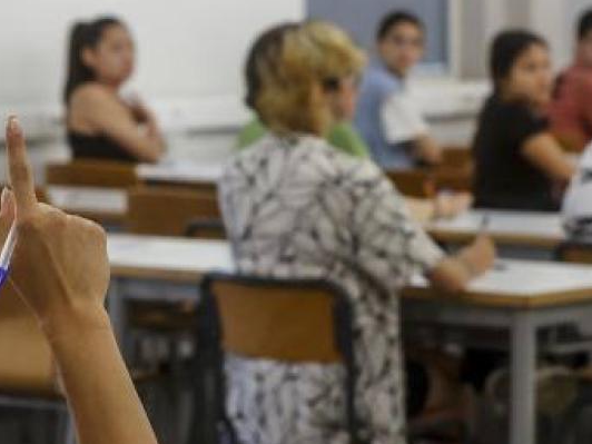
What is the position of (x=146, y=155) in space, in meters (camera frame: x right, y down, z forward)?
(-0.56, -0.25, 9.03)

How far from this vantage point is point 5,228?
1.70 meters

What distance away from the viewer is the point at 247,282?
522 cm

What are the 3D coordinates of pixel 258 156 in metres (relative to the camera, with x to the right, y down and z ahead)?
(-0.08, -0.14, 5.33)

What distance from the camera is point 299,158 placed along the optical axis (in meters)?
5.25

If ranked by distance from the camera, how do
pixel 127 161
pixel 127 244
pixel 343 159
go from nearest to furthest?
pixel 343 159 < pixel 127 244 < pixel 127 161

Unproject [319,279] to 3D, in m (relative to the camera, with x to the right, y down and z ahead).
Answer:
(0.05, 0.12, 5.13)

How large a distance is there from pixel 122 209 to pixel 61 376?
5925mm

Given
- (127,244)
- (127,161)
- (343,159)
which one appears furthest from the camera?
(127,161)

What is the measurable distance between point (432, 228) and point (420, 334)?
0.81 metres

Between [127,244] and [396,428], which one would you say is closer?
[396,428]

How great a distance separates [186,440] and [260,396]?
1.14m

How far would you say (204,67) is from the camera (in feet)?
34.3

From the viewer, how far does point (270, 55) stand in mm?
5398

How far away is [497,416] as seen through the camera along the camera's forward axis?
787 cm

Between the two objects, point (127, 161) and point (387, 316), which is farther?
point (127, 161)

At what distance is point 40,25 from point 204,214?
2.92 metres

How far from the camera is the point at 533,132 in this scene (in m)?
7.97

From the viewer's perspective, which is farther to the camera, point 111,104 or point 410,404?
point 111,104

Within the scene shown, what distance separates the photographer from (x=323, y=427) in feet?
17.2

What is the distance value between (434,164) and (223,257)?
13.0 ft

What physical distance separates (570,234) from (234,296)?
1.22 m

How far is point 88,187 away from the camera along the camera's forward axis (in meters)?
8.22
